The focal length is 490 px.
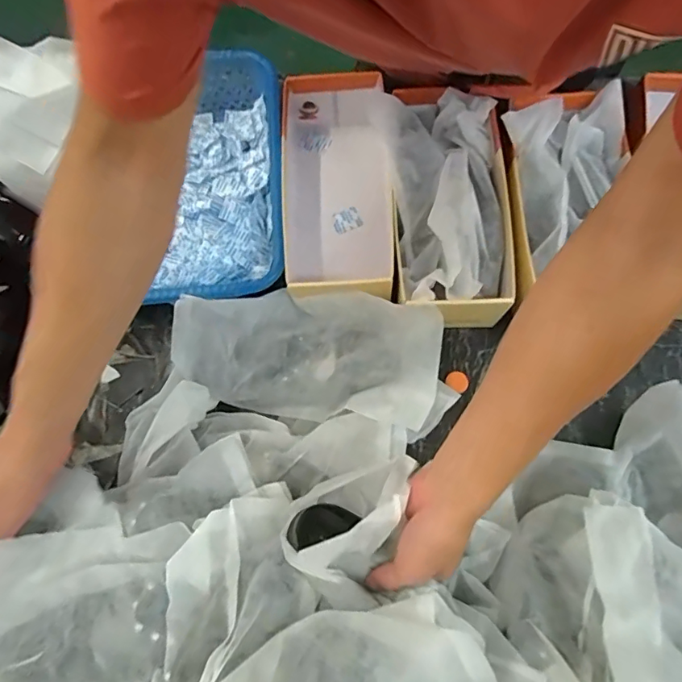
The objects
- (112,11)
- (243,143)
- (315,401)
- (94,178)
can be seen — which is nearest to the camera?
(112,11)

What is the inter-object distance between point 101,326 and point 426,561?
1.050ft

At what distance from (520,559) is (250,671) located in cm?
27.3

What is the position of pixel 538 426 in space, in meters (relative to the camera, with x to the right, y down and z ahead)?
(0.141, 0.061, 0.349)

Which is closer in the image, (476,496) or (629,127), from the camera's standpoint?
(476,496)

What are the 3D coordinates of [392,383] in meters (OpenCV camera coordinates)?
(0.058, 0.048, 0.552)

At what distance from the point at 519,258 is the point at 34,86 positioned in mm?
665

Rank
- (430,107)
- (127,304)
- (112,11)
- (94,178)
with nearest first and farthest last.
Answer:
(112,11), (94,178), (127,304), (430,107)

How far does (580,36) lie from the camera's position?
0.901ft

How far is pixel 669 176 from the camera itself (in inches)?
11.13

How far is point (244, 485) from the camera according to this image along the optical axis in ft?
1.54

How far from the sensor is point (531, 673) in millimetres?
408

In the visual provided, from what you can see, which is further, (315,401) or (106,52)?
(315,401)

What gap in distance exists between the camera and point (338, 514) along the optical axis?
1.471 ft

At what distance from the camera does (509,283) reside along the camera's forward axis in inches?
21.05

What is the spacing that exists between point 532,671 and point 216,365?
0.41 m

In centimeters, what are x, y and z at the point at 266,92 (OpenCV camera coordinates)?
(-9.9, -33.2, 65.3)

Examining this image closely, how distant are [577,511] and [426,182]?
0.38 m

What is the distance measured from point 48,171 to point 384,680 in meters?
0.64

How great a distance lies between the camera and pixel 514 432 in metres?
0.36

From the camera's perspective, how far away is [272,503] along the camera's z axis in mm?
465

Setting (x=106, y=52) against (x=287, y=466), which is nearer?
(x=106, y=52)

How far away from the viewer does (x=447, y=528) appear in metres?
0.38
